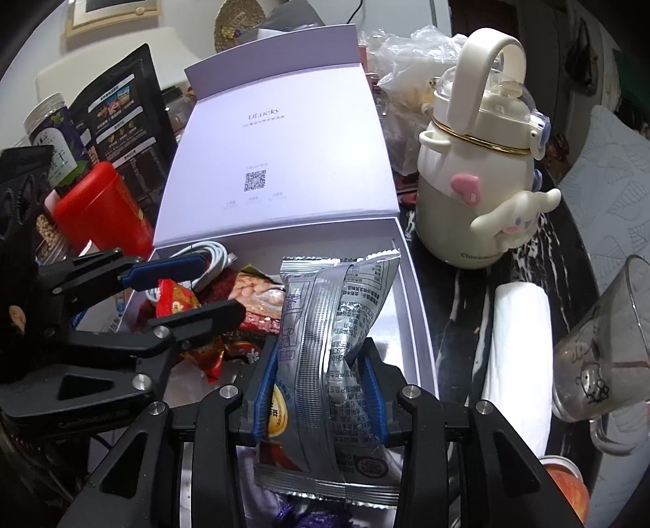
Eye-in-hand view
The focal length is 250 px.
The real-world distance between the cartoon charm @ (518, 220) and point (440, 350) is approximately 0.11 meters.
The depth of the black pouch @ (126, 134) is 0.21 meters.
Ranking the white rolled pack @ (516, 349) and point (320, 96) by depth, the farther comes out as point (320, 96).
